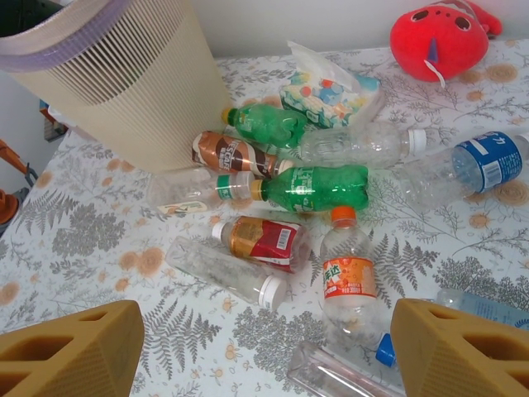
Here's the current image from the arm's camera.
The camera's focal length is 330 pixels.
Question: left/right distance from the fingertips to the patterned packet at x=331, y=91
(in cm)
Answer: I'd say 9.7 centimetres right.

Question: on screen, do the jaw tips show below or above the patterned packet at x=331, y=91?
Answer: The jaw tips appear below the patterned packet at x=331, y=91 in the photo.

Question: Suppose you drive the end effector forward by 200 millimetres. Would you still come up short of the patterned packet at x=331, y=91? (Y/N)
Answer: Y

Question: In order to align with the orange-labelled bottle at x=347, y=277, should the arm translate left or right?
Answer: I'm going with right.

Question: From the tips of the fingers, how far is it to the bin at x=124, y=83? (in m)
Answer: approx 0.387 metres

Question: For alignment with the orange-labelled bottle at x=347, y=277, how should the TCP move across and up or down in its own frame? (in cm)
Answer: Move 8.8 centimetres right and 15.9 centimetres down.

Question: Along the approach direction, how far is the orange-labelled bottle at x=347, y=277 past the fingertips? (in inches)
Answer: 8.1 inches from the fingertips.

